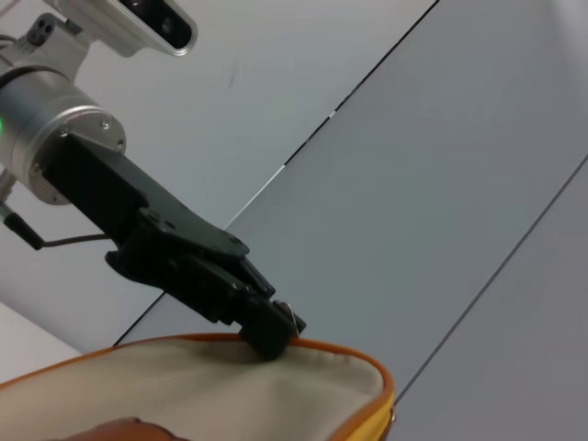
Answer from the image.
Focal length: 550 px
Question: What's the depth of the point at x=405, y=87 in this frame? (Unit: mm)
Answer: 878 mm

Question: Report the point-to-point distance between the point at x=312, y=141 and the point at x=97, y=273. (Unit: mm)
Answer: 387 mm

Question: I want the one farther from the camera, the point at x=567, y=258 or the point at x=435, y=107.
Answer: The point at x=435, y=107

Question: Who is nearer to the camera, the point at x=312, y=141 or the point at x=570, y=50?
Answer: The point at x=570, y=50

